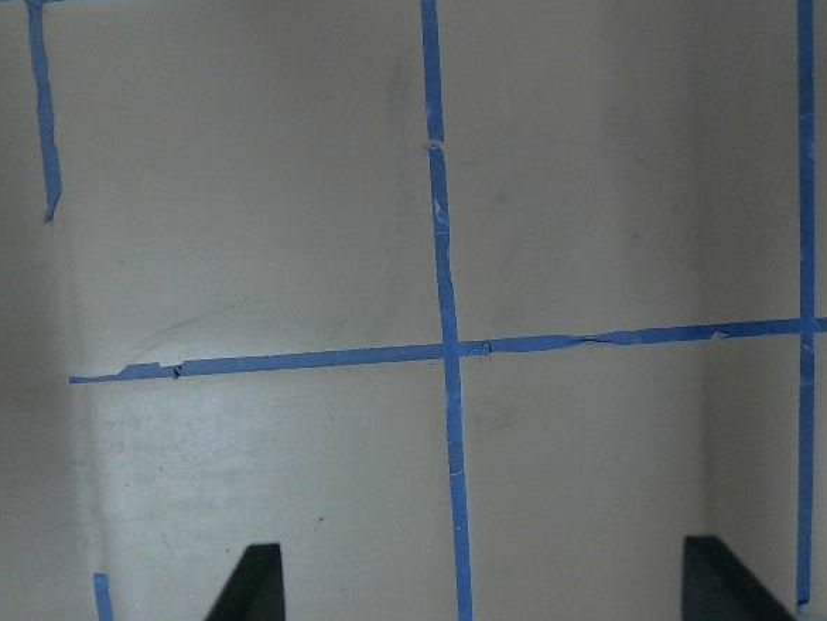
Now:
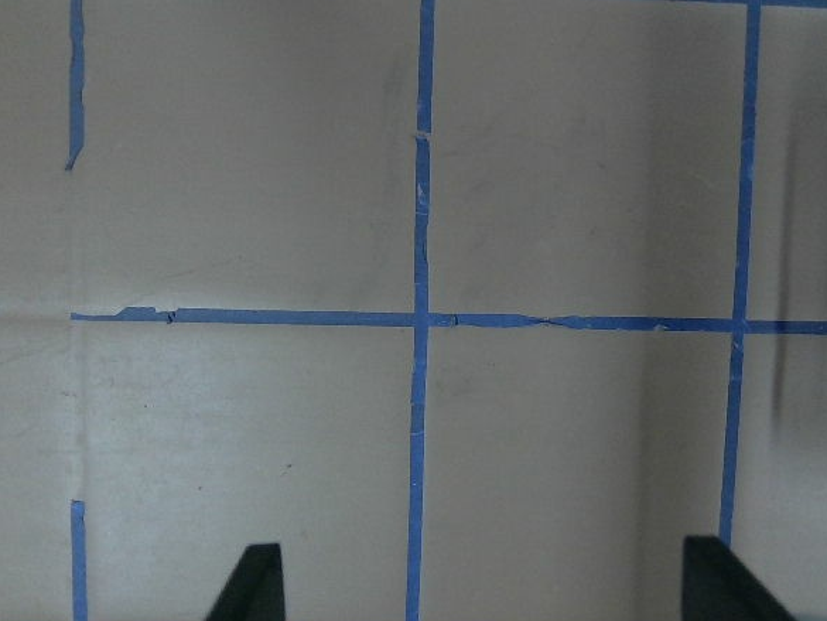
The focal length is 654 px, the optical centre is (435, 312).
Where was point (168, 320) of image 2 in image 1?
[175, 375]
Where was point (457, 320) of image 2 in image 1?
[490, 347]
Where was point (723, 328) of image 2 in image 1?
[789, 330]
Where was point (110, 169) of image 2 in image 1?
[94, 215]
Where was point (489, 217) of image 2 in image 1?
[518, 229]
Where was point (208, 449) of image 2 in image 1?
[232, 508]
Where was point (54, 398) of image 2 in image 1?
[62, 468]
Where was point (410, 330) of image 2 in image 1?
[440, 362]
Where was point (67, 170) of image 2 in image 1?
[46, 221]
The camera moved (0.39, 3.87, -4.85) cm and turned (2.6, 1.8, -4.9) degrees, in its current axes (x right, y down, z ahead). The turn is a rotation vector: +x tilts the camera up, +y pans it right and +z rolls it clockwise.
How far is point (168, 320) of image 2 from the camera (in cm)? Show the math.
In image 1: (175, 375)
Lens distortion: small
With the camera's turn undone = (175, 375) rotated by (-2.6, -1.8, 4.9) degrees = (144, 382)
Disparity in y = 382 - 320 = 62 px
Pixels from centre = 382 - 312 = 70 px
Depth = (focal length × move down - pixels from centre × move ahead) / disparity = (654 × 3.87 - 70 × (-4.85)) / 62 = (2530.98 - (-339.5)) / 62 = 2870.48 / 62 = 46.3 cm
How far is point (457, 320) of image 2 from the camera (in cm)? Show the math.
In image 1: (490, 347)
Lens distortion: small
With the camera's turn undone = (490, 347) rotated by (-2.6, -1.8, 4.9) degrees = (465, 380)
Disparity in y = 380 - 320 = 60 px
Pixels from centre = 380 - 312 = 68 px
Depth = (focal length × move down - pixels from centre × move ahead) / disparity = (654 × 3.87 - 68 × (-4.85)) / 60 = (2530.98 - (-329.8)) / 60 = 2860.78 / 60 = 47.7 cm
